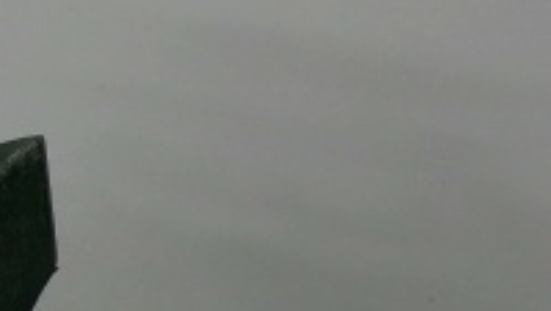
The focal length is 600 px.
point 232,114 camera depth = 16.1 cm
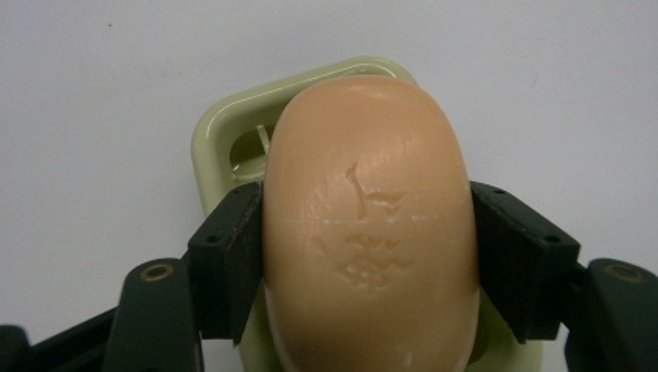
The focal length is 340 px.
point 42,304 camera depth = 12.9 cm
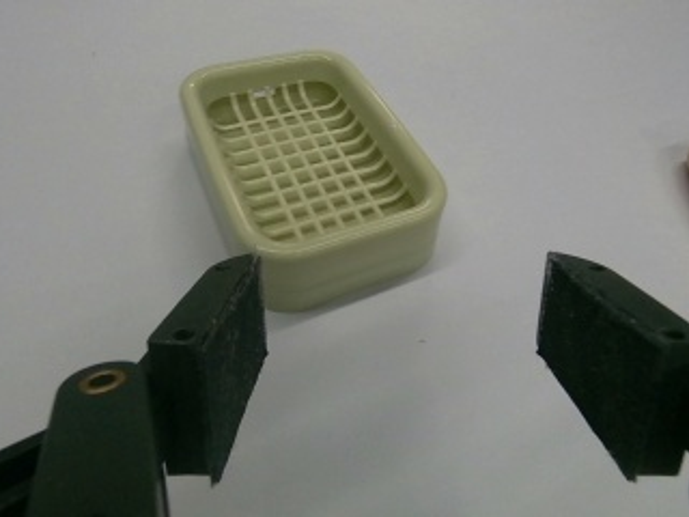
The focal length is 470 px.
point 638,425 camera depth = 7.1 cm
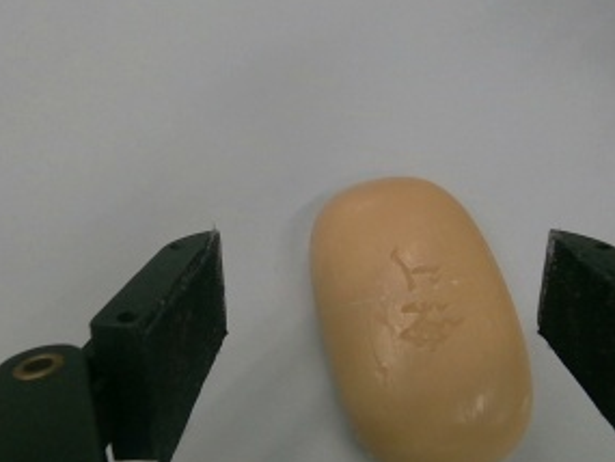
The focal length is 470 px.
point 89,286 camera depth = 16.1 cm
